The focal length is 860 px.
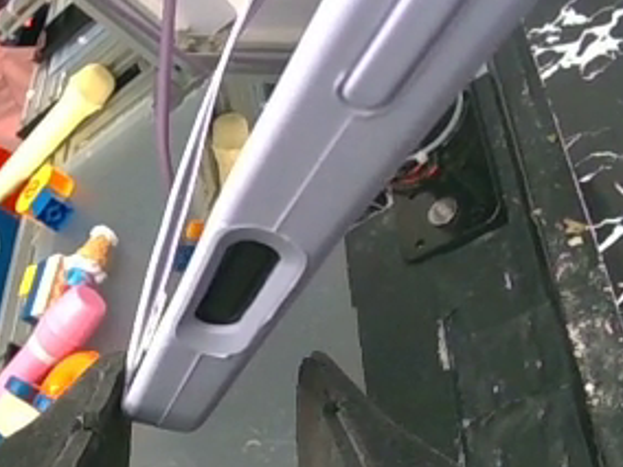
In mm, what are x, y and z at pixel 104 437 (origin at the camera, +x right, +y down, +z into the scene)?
(-26, 26, 105)

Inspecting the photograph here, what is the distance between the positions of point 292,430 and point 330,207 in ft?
1.565

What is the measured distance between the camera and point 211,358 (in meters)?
0.100

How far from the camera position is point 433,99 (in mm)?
65

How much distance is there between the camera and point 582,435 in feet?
1.370

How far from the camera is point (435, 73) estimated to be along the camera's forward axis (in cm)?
6.2

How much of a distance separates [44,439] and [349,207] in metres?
0.048

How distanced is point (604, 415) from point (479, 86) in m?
0.255

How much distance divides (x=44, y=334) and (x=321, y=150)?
27.79 inches

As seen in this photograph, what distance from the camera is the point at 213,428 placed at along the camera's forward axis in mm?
586

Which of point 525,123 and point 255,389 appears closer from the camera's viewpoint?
point 525,123

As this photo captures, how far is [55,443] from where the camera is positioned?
0.095 m

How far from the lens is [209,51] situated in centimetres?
86.4

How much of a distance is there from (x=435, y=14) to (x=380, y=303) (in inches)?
19.24

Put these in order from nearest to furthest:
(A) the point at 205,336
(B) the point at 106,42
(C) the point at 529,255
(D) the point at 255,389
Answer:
(A) the point at 205,336 → (C) the point at 529,255 → (D) the point at 255,389 → (B) the point at 106,42

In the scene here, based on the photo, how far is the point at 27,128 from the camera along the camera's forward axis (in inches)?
41.87

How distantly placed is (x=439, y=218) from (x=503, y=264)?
5.7 cm

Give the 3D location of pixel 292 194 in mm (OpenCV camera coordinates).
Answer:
(-2, -3, 74)

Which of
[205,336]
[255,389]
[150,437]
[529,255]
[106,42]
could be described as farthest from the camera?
[106,42]

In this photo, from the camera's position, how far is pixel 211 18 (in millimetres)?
871

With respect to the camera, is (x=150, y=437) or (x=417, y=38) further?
(x=150, y=437)

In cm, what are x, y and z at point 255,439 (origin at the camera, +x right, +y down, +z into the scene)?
(-3.7, 13.4, 55.4)

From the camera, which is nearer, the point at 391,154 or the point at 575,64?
the point at 391,154
